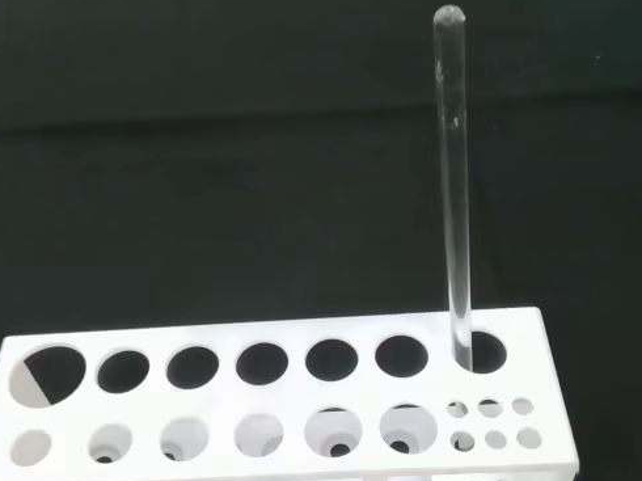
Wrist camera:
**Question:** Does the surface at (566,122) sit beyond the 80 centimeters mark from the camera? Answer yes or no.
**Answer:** No

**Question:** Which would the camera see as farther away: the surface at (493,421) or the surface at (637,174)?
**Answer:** The surface at (637,174)

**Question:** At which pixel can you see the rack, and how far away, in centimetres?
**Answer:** (278,443), 31.2 centimeters

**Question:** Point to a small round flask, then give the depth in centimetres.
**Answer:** Not in the image

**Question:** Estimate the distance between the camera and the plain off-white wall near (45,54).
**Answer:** Not visible

